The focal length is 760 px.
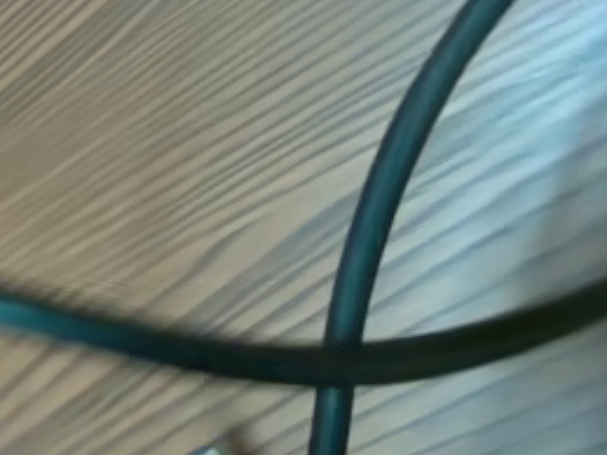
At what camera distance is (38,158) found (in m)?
0.293

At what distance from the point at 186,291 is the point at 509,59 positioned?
13.3 cm

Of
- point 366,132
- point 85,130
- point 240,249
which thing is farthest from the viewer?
point 85,130

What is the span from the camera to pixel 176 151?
0.878 ft

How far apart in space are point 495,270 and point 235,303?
0.291ft

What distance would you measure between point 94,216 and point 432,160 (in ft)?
0.424

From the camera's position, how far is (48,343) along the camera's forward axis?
0.297 metres

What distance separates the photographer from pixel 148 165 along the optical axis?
0.273 meters

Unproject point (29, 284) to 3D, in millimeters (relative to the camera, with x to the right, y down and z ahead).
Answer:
(-110, 23, 299)

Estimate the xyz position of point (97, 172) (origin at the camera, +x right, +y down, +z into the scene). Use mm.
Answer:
(-77, -21, 282)

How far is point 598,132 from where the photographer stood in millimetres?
214

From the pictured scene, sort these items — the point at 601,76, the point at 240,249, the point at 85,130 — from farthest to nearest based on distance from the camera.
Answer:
the point at 85,130
the point at 240,249
the point at 601,76

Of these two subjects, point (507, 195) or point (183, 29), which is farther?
point (183, 29)

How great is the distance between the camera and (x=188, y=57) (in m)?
0.263

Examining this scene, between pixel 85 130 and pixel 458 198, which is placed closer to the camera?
pixel 458 198

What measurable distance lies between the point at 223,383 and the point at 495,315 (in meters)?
0.098

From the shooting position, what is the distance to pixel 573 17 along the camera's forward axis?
0.703 ft

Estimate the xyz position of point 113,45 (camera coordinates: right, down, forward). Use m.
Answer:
(-0.069, -0.066, 0.275)

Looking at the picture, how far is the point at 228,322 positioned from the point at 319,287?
0.121ft

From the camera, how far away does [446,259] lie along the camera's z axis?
23.3cm

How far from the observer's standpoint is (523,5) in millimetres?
219

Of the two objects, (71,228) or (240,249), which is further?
(71,228)

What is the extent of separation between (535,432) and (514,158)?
0.265 feet
